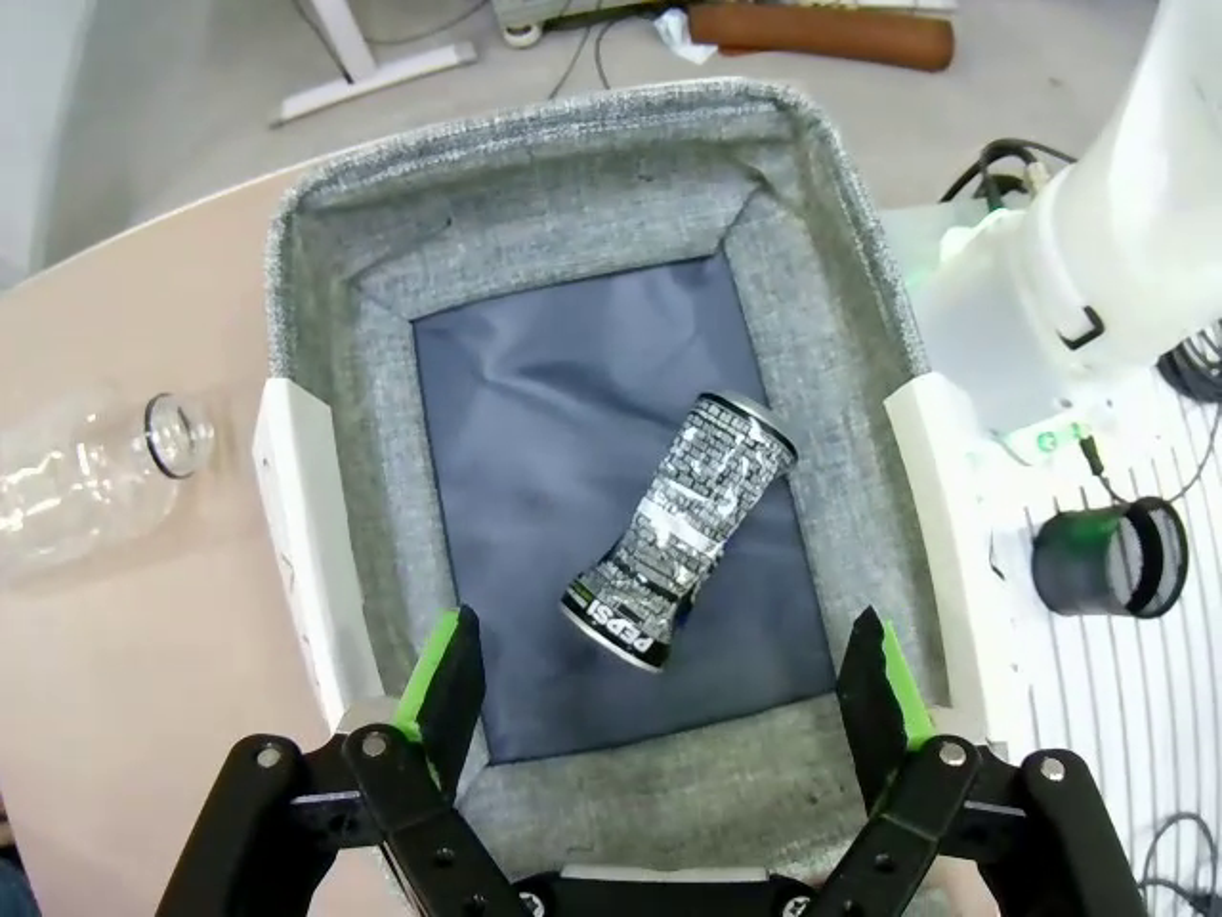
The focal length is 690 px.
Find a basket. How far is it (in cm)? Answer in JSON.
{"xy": [575, 153], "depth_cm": 26.2}
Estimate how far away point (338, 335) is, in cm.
29.1
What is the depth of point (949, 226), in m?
0.455
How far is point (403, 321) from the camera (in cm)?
31.5
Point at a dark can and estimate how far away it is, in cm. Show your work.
Pixel: (682, 530)
Opposite edges: (603, 644), (759, 410)
Size in pixels = √((759 − 603)² + (644 − 410)²) = 281 px
True size ≈ 10.7 cm
Depth = focal length × true size / size in pixels = 690 × 10.7 / 281 = 26.3 cm
